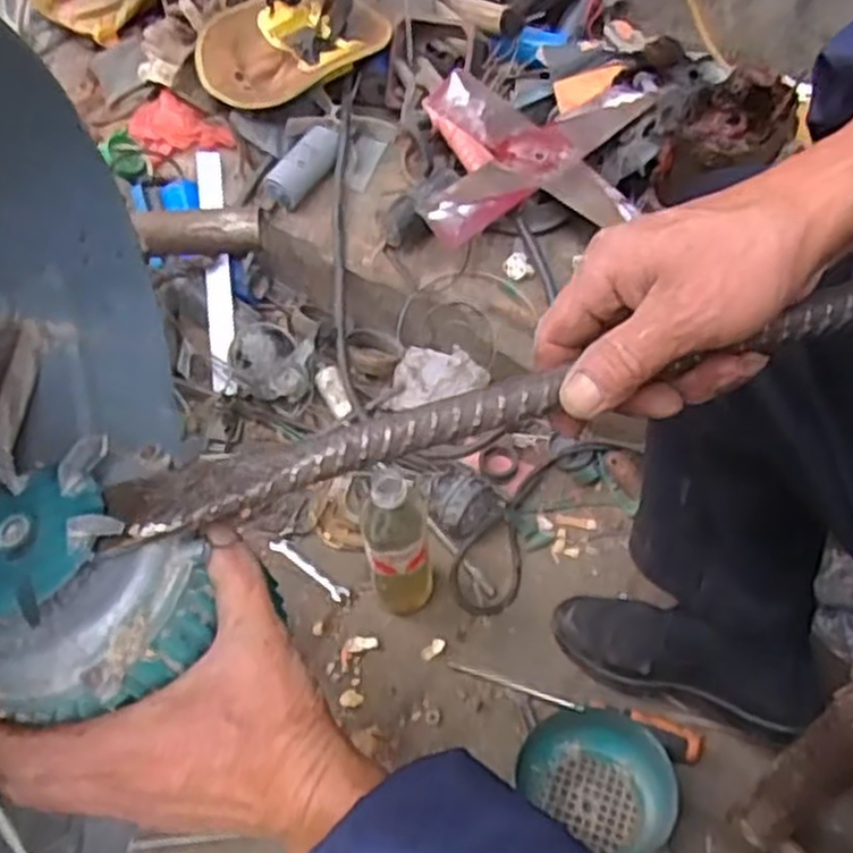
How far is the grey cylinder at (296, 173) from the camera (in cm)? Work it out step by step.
Endpoints: (337, 130), (272, 201)
Actual size ≈ 12.0 cm
Size in the image = sqrt((337 - 272)^2 + (201 - 130)^2) = 96 px
Focal length ≈ 880 px
Depth = focal length * actual size / size in the image = 880 * 12.0 / 96 = 110.0 cm
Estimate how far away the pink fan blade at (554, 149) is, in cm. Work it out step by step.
Endpoints: (423, 100), (657, 99)
Actual size ≈ 26.6 cm
Size in the image = sqrt((657 - 423)^2 + (100 - 99)^2) = 234 px
Depth = focal length * actual size / size in the image = 880 * 26.6 / 234 = 100.0 cm
